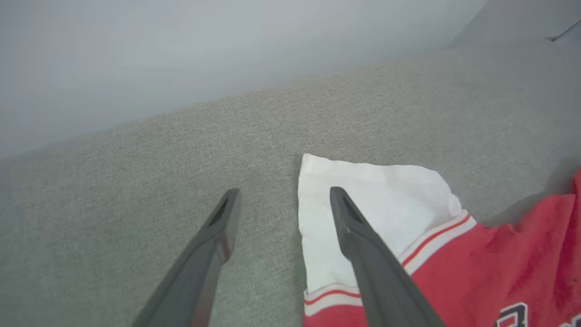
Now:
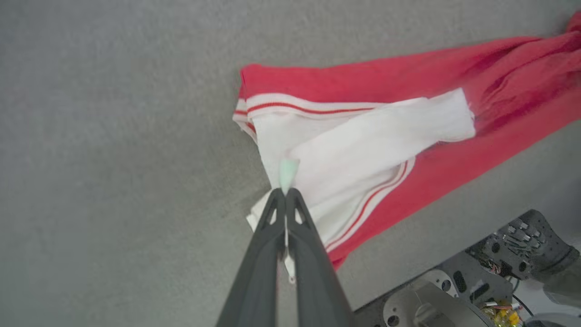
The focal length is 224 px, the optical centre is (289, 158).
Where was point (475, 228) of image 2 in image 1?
out of view
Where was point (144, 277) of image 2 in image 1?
out of view
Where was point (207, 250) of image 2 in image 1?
out of view
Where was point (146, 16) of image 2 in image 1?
[143, 240]
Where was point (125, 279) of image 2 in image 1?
out of view
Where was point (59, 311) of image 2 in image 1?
out of view
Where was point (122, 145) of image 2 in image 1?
out of view
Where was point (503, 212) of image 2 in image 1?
out of view
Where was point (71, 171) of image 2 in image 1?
out of view
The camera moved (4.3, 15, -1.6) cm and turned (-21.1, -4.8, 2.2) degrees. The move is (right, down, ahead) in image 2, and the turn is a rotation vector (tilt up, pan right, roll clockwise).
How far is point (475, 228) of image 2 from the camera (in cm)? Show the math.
In image 1: out of view, so can't triangulate
Depth by eye ~ 25.5 cm
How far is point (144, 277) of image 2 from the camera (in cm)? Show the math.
In image 1: out of view, so can't triangulate
Depth by eye ~ 22.3 cm
